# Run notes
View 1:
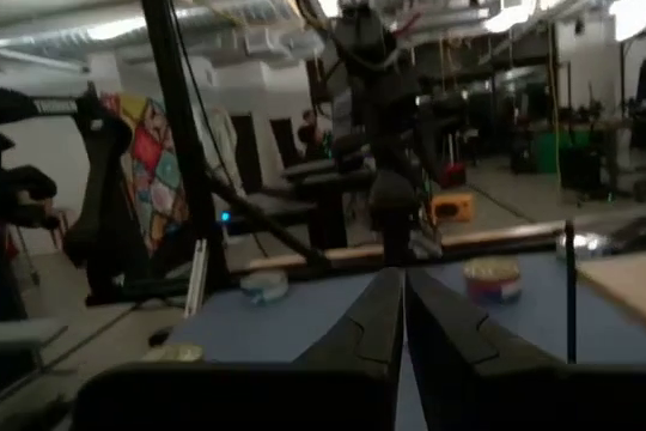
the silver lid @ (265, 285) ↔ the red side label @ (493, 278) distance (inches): 14.8
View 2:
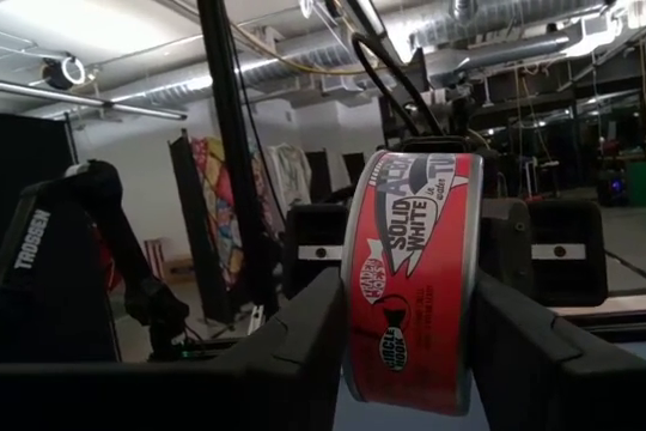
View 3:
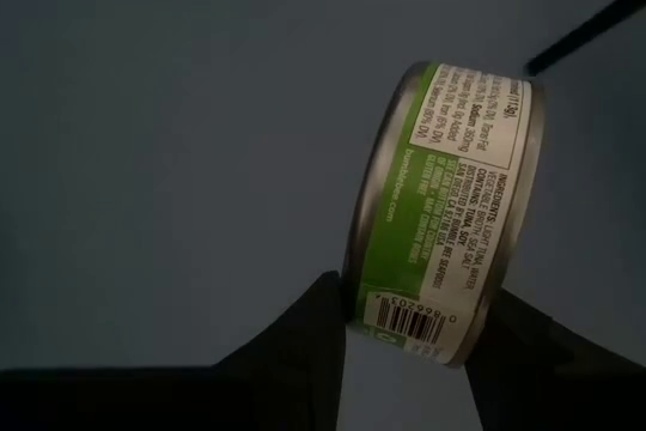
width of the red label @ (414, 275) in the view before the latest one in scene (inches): 1.1
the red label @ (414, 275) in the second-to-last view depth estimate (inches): 3.6
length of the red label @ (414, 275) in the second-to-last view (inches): 2.5
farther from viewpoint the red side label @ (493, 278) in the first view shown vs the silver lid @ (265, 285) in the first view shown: silver lid
